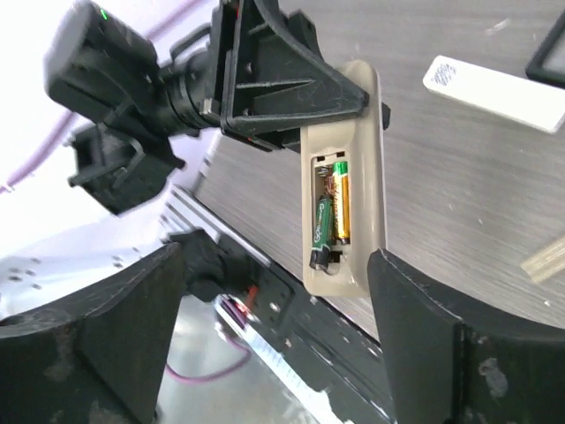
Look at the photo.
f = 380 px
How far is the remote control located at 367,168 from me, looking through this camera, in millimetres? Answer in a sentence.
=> The distance between the lens and the remote control located at 367,168 is 204 millimetres.
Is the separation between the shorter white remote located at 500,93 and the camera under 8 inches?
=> No
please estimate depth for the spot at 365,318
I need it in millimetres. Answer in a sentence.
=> The distance from the camera to the spot at 365,318 is 461 millimetres.
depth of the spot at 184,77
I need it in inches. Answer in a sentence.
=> The distance between the lens and the spot at 184,77 is 11.0 inches.
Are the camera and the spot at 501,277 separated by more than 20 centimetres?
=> Yes
